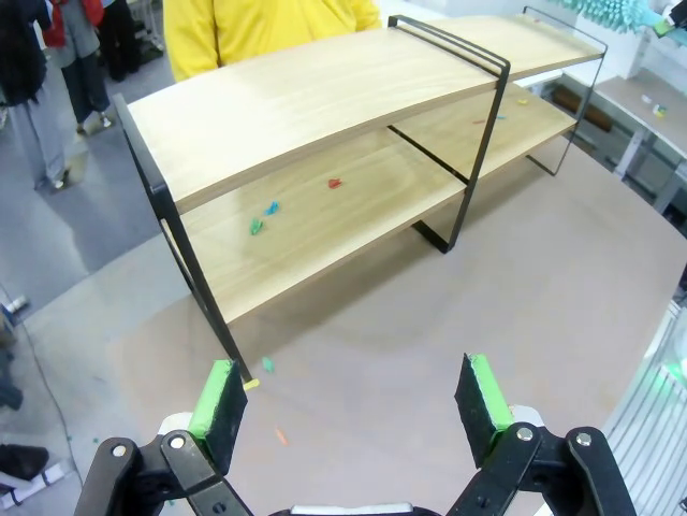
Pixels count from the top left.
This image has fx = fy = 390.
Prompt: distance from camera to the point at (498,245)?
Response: 69.4 centimeters

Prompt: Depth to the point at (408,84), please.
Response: 38.1 centimeters

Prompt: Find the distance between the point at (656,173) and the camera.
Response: 206.7 centimeters

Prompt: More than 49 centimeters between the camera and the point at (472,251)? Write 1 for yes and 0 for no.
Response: 1

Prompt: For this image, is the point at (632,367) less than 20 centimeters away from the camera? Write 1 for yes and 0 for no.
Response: 0

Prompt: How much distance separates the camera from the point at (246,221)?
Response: 50.0 centimeters

